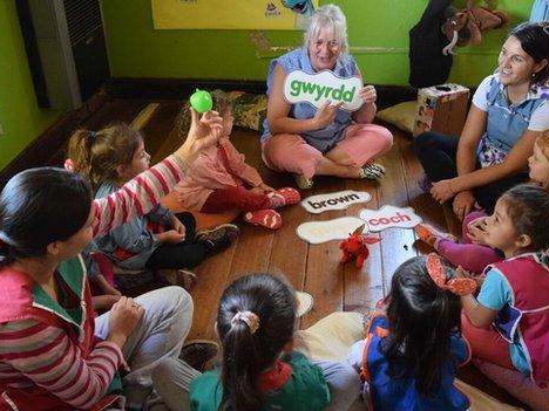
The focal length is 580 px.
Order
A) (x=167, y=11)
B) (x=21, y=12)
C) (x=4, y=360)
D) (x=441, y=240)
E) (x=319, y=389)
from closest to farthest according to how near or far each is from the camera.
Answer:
(x=4, y=360), (x=319, y=389), (x=441, y=240), (x=21, y=12), (x=167, y=11)

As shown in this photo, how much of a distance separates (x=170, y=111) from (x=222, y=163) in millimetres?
1079

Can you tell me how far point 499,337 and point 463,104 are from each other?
152 centimetres

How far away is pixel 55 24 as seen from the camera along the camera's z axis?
2.55 metres

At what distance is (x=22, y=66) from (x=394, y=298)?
82.7 inches

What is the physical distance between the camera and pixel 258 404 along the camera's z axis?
1.07 metres

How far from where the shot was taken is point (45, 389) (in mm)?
1074

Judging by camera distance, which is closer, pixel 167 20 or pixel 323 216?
pixel 323 216

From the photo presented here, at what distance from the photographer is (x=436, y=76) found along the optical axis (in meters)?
2.98

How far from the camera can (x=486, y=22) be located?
2.85 m

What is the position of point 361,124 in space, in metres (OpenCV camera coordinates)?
(0.40, -0.37, 2.61)

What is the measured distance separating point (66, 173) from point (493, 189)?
5.45 feet

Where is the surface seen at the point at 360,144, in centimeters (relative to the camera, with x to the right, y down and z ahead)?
(38, -27, 254)

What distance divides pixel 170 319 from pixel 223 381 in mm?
484

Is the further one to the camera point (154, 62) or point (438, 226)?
point (154, 62)

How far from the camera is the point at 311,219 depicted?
2.29m

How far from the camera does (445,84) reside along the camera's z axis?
291 cm

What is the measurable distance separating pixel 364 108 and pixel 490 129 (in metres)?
0.56

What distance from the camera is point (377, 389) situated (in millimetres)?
1343

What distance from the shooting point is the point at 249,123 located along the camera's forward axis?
302 centimetres

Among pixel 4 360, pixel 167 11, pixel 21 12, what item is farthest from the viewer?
pixel 167 11

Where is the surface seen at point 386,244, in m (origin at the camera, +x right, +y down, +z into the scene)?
(0.41, 0.14, 2.14)
